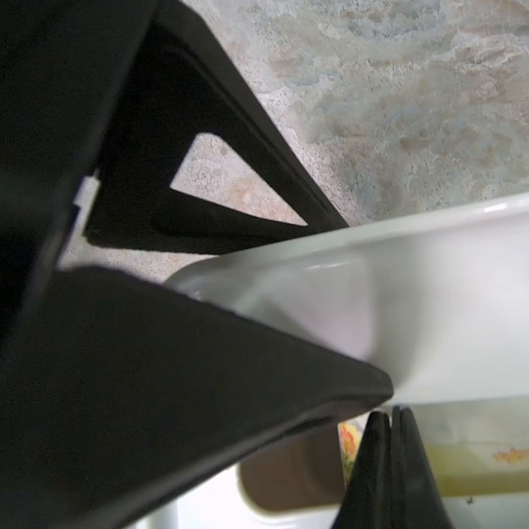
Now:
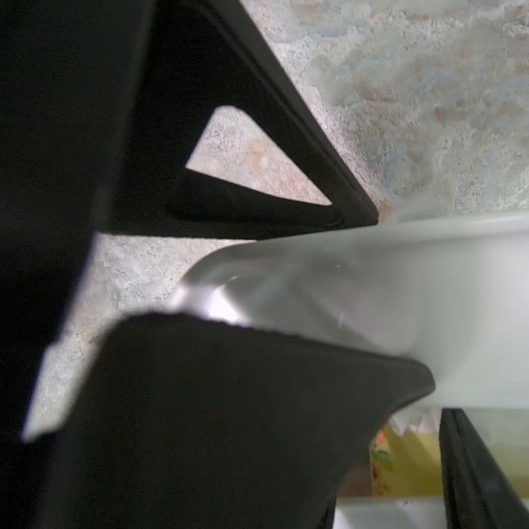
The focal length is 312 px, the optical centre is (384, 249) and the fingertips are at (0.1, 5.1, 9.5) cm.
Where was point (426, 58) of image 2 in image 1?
[389, 97]
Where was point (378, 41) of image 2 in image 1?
[346, 86]
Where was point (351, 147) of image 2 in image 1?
[326, 179]
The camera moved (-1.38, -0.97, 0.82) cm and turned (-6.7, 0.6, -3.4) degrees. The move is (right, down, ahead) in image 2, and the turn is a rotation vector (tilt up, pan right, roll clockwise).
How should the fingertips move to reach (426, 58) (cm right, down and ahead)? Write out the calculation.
In image 1: (389, 97)
Lens distortion: small
Without the rotation = (389, 97) rotated by (6.7, -0.6, 3.4) degrees = (397, 49)
Shift in x = 397 − 426 = -29 px
Pixels from centre = 397 − 384 = 13 px
Depth = (focal length × move right − pixels from centre × move ahead) ÷ shift = (312 × (-1.38) − 13 × 0.82) ÷ (-29) = (-430.56 − 10.66) ÷ (-29) = -441.22 ÷ (-29) = 15.2 cm
Right of the camera ≈ 2.0 cm
Down from the camera ≈ -8.7 cm
Offset = (right, down, depth) − fingertips = (2.0, -8.7, 15.2) − (0.1, 5.1, 9.5) = (1.9, -13.8, 5.7) cm
Between the fingers? no
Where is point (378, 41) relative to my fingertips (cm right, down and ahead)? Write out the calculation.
In image 1: (346, 86)
Lens distortion: small
Without the rotation = (346, 86) rotated by (6.7, -0.6, 3.4) degrees = (351, 34)
Shift in x = 351 − 378 = -27 px
Pixels from centre = 351 − 384 = -33 px
Depth = (focal length × move right − pixels from centre × move ahead) ÷ shift = (312 × (-1.38) − (-33) × 0.82) ÷ (-27) = (-430.56 − (-27.06)) ÷ (-27) = -403.5 ÷ (-27) = 14.9 cm
Right of the camera ≈ -0.3 cm
Down from the camera ≈ -9.2 cm
Offset = (right, down, depth) − fingertips = (-0.3, -9.2, 14.9) − (0.1, 5.1, 9.5) = (-0.4, -14.3, 5.4) cm
Between the fingers? no
